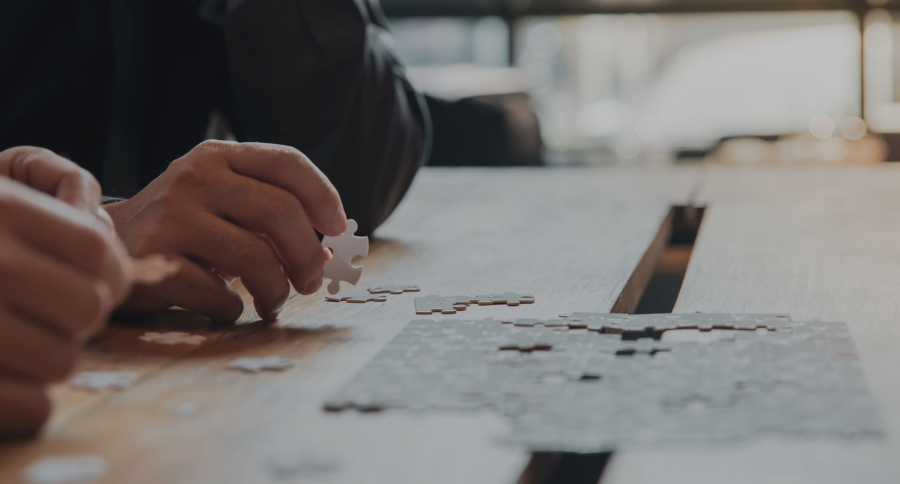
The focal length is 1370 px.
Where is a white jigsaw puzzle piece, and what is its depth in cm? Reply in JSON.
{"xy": [345, 256], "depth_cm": 54.2}
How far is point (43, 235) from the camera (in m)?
0.381
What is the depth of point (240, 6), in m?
0.695
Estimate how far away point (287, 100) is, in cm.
71.0
